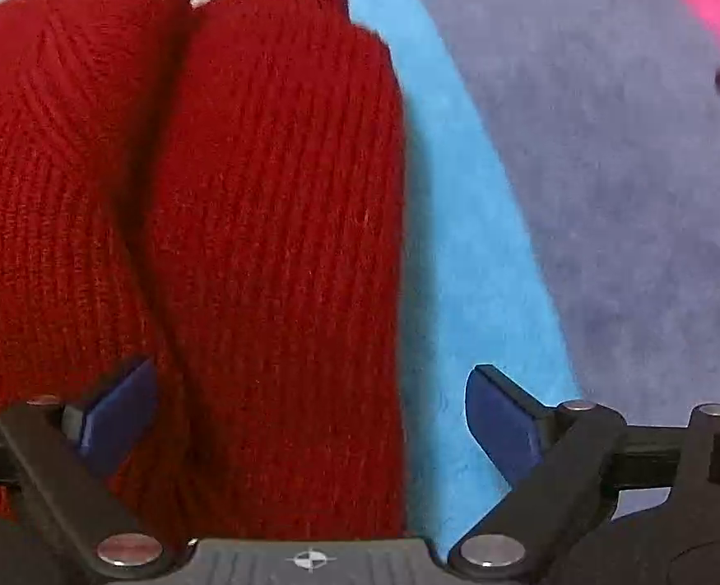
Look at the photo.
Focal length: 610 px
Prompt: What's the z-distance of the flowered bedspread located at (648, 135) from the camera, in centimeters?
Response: About 22.0 cm.

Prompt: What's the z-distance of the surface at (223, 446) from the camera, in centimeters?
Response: About 14.2 cm.

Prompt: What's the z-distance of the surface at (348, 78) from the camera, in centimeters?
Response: About 18.0 cm.

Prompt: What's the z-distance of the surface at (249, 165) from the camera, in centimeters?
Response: About 16.4 cm.

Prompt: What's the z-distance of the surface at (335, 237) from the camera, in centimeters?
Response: About 15.7 cm.

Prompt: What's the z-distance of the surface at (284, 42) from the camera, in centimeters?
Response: About 18.9 cm.

